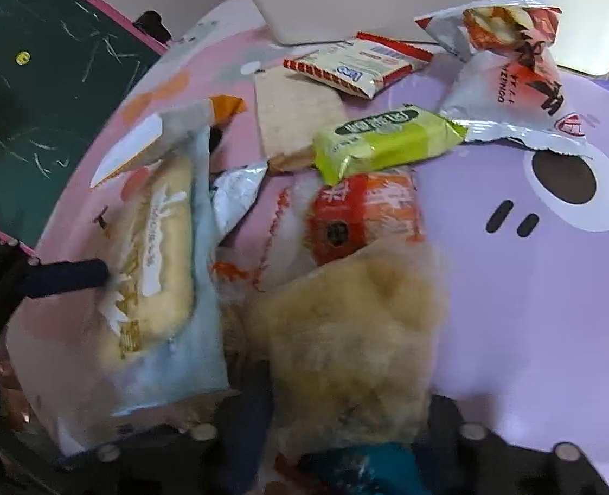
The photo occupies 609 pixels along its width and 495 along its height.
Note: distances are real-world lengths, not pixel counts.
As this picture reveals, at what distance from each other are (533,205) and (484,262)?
4.3 cm

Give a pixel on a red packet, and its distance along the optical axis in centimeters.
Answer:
[363, 224], 12.3 centimeters

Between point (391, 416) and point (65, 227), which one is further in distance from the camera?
point (65, 227)

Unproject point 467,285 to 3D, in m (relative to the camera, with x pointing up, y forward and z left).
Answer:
(-0.015, 0.128, -0.069)

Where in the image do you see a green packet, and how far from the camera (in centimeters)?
(385,142), 14.0 centimeters

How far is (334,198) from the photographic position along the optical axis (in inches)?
5.24

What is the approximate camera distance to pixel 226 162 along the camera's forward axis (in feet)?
0.71

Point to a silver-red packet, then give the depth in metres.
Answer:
(504, 66), 0.123 metres

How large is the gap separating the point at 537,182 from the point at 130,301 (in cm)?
20.2

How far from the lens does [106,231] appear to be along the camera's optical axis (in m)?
0.24

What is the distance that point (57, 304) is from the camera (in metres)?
0.23

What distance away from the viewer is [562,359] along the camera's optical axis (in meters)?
0.10

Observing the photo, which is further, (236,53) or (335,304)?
(236,53)

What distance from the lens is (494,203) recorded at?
14.0cm

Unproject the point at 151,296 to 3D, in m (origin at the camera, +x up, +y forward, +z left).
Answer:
(-0.019, 0.127, 0.064)

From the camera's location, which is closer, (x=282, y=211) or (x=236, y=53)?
(x=282, y=211)

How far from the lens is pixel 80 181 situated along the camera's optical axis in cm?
31.5

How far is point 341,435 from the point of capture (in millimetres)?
88

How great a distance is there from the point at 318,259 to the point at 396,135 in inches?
2.65

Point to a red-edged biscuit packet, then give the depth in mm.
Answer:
(358, 64), 191 mm

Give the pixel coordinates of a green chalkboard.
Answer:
(11, 88)

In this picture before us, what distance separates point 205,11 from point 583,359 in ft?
4.74
